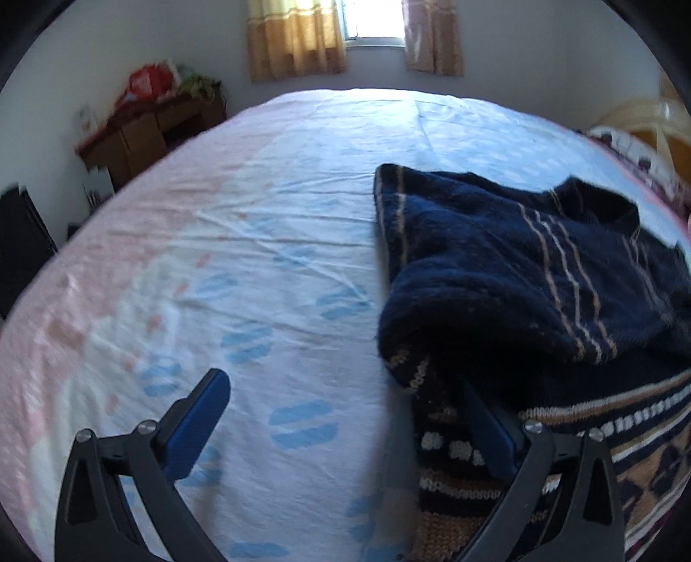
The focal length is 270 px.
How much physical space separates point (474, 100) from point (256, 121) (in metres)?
0.974

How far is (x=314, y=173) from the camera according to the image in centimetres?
26.9

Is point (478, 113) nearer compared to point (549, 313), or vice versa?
point (549, 313)

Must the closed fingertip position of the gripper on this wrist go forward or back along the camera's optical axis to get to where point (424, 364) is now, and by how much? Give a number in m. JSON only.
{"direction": "back", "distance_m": 0.031}

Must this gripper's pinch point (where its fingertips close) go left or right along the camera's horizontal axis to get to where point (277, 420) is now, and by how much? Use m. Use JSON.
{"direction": "left", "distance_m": 0.026}

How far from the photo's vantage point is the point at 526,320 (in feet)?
0.273

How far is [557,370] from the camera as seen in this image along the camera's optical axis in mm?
84

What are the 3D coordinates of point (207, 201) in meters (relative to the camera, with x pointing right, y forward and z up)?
(-0.141, 0.250, 0.102)

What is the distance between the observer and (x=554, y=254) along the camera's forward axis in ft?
0.431

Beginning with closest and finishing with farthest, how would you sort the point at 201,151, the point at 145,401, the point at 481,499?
1. the point at 481,499
2. the point at 145,401
3. the point at 201,151

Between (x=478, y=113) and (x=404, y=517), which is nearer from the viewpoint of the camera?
(x=404, y=517)

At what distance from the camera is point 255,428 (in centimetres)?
10.3

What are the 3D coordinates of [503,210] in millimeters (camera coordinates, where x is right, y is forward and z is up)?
(124, 162, 63)

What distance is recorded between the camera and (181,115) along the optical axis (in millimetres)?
1266

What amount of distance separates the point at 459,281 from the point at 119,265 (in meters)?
0.275

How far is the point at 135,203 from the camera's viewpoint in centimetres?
28.0

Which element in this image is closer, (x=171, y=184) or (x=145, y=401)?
(x=145, y=401)

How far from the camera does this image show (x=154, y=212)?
0.251 m

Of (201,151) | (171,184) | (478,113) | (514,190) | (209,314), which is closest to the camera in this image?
(209,314)

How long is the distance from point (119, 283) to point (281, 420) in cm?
19.1

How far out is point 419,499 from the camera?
0.247 ft

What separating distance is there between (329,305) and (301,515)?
0.108 meters

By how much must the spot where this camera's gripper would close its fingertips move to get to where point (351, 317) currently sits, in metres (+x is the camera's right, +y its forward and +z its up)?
(0.008, 0.011, 0.023)

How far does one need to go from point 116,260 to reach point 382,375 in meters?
0.267

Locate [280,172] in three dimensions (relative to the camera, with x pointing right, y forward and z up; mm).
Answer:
(-65, 279, 142)

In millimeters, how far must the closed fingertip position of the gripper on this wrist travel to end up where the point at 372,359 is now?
19
